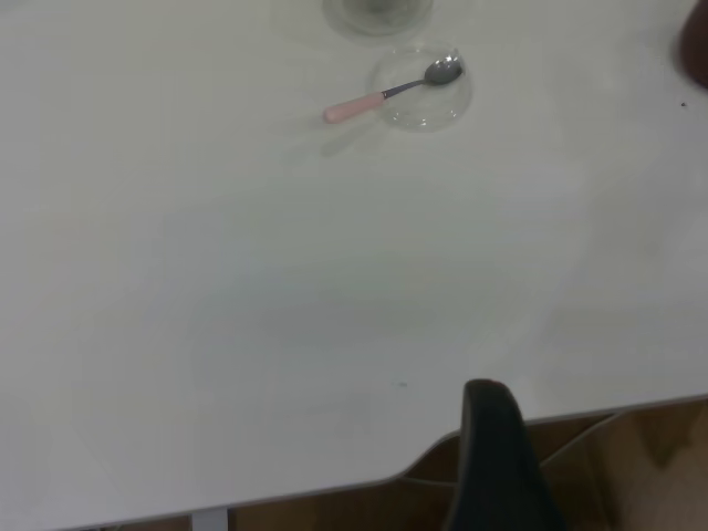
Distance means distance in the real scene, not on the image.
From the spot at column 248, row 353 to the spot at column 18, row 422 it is 161 millimetres.
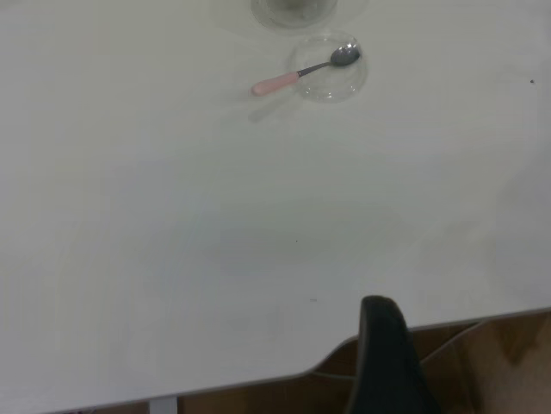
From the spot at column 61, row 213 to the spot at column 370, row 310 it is 463 millimetres.
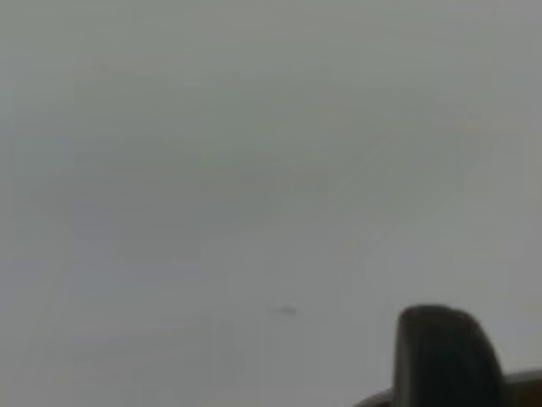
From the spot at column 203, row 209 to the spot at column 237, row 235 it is 18 millimetres.
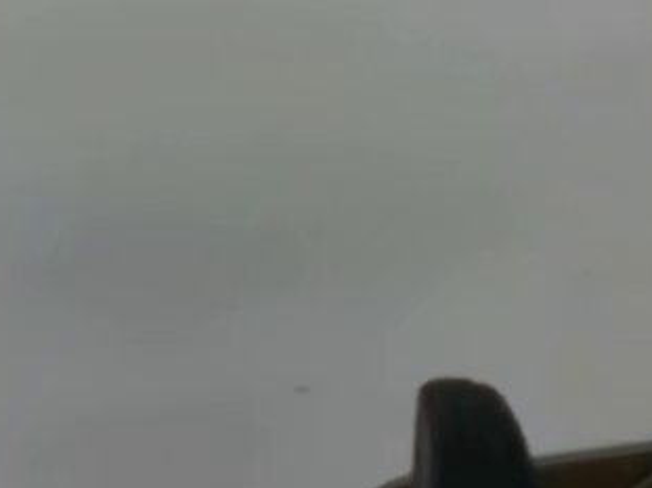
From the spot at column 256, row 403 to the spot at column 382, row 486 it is 54 millimetres.
